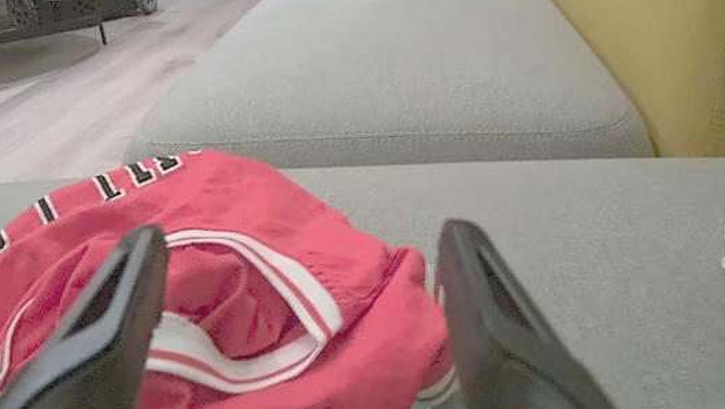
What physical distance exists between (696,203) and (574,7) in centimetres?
84.9

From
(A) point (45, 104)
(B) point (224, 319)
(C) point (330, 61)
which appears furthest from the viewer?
(A) point (45, 104)

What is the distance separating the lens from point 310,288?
267mm

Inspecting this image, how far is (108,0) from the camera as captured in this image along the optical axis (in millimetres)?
2945

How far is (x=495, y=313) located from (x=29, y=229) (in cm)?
30.1

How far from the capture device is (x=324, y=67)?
78.5cm

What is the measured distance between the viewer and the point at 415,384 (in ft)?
0.790

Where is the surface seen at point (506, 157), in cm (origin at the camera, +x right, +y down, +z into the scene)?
(13.8, -4.6, 67.4)

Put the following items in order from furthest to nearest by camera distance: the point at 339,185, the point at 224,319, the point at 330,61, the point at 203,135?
the point at 330,61 → the point at 203,135 → the point at 339,185 → the point at 224,319

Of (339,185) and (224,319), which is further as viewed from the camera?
(339,185)

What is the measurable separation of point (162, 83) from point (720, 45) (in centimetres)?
175.9

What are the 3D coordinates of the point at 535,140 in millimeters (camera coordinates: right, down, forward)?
(164, -61, 668)

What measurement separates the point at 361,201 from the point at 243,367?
0.207 metres

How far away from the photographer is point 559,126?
26.50 inches

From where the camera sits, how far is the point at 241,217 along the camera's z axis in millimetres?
311

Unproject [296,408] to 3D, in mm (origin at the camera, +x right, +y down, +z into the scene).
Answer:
(-22, 69, 229)

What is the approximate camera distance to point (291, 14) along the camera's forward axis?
1049 millimetres

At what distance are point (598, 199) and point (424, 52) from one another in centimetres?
42.2

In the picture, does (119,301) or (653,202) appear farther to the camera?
(653,202)

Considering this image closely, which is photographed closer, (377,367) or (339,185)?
(377,367)

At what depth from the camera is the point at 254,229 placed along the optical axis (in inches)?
11.83

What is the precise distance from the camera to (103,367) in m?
0.080

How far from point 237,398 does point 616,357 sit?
0.539 ft
